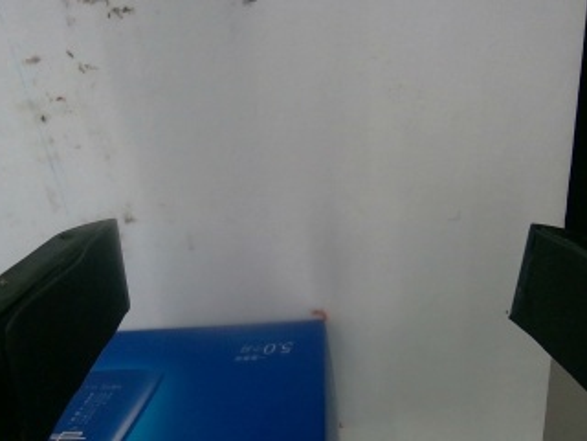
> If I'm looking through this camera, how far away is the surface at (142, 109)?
22.2 centimetres
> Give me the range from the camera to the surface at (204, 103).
22.0 centimetres
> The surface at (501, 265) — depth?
24.3 centimetres
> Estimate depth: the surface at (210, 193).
23.7 centimetres
